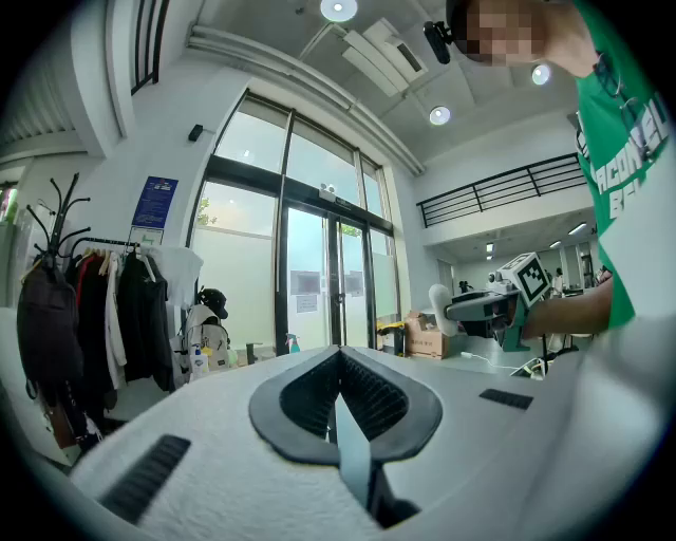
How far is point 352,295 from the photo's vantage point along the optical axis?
250.4 cm

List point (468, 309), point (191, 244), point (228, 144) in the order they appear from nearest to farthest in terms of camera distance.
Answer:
point (468, 309) → point (191, 244) → point (228, 144)

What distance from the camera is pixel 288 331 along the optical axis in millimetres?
1784

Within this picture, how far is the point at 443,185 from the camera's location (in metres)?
3.815

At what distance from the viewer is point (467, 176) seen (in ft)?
10.729

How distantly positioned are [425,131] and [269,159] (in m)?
4.385

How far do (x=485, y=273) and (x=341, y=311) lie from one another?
4.818 metres

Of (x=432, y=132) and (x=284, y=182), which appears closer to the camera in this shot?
(x=284, y=182)

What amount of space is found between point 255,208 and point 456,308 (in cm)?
213.8

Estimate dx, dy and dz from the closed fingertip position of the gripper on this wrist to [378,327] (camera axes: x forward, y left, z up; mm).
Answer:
(2622, -733, -1022)

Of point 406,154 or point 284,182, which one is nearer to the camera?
point 284,182

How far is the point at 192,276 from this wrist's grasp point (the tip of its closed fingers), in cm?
128.9

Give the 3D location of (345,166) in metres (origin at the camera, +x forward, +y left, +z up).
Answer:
(3.099, -0.179, 2.188)

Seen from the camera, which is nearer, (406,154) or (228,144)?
(228,144)

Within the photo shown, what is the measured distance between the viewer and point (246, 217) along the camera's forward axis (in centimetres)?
170.3

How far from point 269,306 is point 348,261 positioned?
1.392 m

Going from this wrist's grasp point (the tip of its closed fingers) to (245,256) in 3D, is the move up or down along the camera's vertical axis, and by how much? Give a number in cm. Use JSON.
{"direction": "up", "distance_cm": 18.1}

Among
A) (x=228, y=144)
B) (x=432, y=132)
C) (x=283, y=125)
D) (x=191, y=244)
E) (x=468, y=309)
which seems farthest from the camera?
(x=432, y=132)

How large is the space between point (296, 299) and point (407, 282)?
2.391 meters

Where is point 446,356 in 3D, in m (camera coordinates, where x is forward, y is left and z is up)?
(2.229, -1.874, -1.539)

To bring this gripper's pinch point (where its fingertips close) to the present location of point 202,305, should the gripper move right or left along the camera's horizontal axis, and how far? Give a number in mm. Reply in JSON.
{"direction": "left", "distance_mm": 977}

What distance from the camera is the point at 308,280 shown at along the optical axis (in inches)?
81.81

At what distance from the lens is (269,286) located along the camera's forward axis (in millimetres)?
1751

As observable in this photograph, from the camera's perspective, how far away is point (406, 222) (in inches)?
141.00

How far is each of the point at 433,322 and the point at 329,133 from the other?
176.87 inches

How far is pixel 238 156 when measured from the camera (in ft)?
5.343

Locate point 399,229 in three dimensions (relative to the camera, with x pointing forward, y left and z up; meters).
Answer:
(3.476, -1.429, 0.873)
